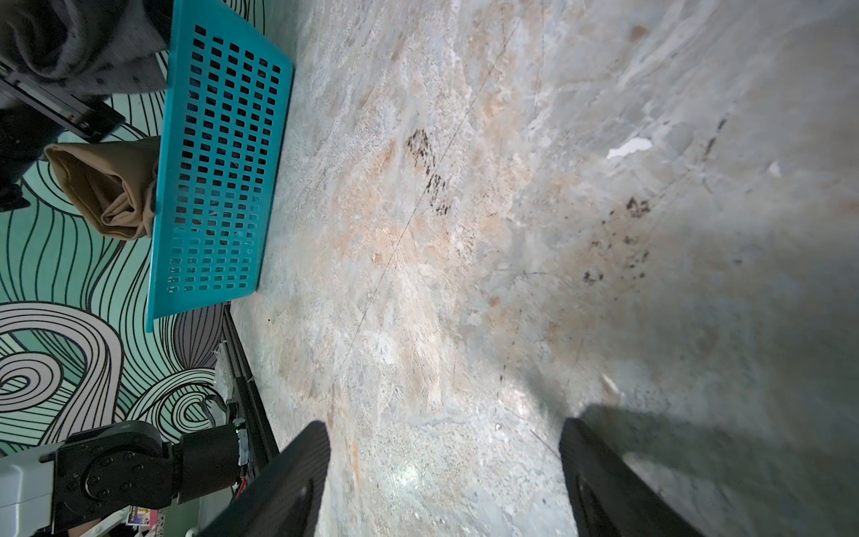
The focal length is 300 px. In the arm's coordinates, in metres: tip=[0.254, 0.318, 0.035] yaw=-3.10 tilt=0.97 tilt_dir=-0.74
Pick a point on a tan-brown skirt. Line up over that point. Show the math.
Tan-brown skirt: pixel (111, 191)
Going straight down, the gripper lands at: (493, 417)
Error right in the image ≈ -0.365 m
Error up in the image ≈ 0.151 m
Image right, in the arm's axes = (cos(yaw), sin(yaw)) = (cos(-3.10), sin(-3.10)) = (-0.999, -0.042)
Image up, in the arm's axes = (-sin(yaw), cos(yaw)) = (0.042, -0.999)
Move = error right · image right + error up · image up = -0.365 · (-0.999, -0.042) + 0.151 · (0.042, -0.999) = (0.371, -0.136) m
Target = tip + move = (0.254, 0.318) + (0.371, -0.136) = (0.625, 0.182) m
Length of the move = √(0.371² + (-0.136)²) = 0.395 m
Lined up before moving (within 0.02 m)? 0.395 ≥ 0.02, so no
